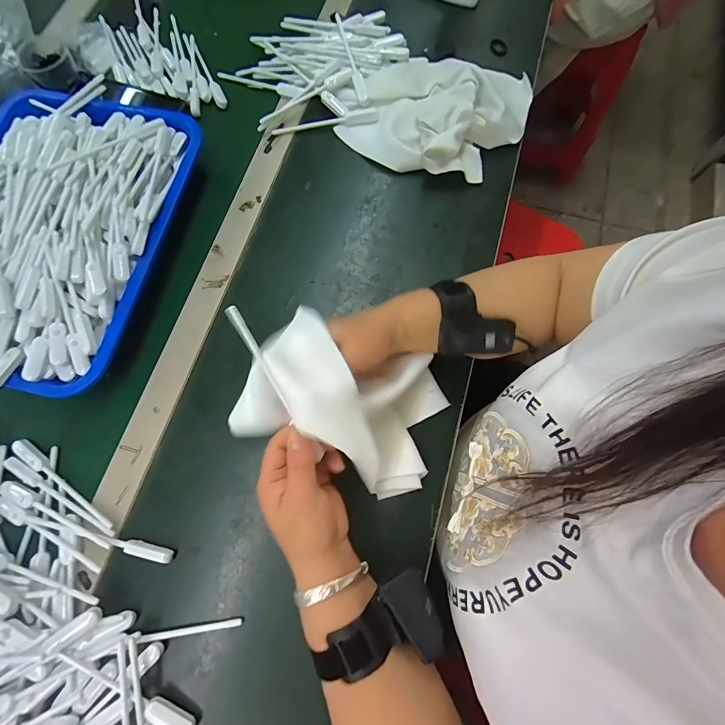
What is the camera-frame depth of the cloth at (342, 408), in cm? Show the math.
Edges: (228, 319), (449, 405)
Physical size across the view ≈ 21.3 cm
Size in the image = √((449 − 228)² + (405 − 319)²) = 237 px
Focal length ≈ 350 px
Distance from the camera = focal length × physical size / size in the image = 350 × 21.3 / 237 = 31.5 cm
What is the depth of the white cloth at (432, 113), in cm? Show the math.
Edges: (365, 79), (528, 116)
Physical size across the view ≈ 21.8 cm
Size in the image = √((528 − 365)² + (116 − 79)²) = 167 px
Distance from the camera = focal length × physical size / size in the image = 350 × 21.8 / 167 = 45.7 cm
